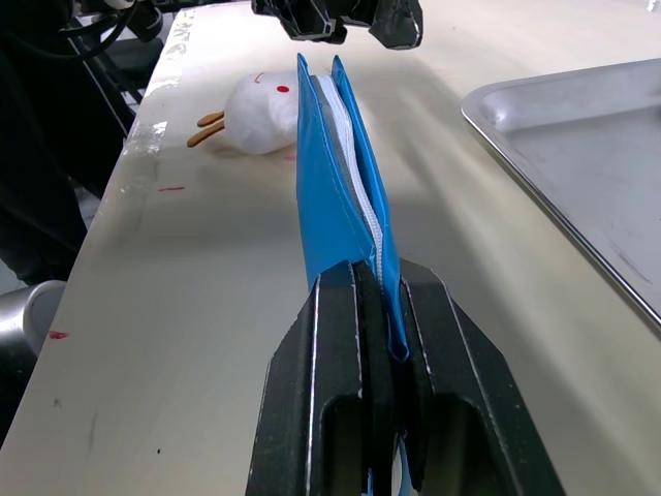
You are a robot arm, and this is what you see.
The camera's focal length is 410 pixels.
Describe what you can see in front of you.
Black gripper fingers are holding a blue pouch with a white zip above a pale tabletop. Behind it lies a round white plush-like object with red marks and two brown prongs, and a metal tray sits on the right. Another black gripper-like part shows at the top, and there are dark items and cables off the left side of the table.
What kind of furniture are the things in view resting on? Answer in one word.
Table
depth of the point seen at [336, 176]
4.4 inches
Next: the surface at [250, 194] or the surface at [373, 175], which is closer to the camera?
The surface at [373, 175]
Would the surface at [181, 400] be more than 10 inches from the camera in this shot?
No
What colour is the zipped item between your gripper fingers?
The zipped item is blue.
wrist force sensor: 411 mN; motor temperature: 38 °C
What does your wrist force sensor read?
411 mN
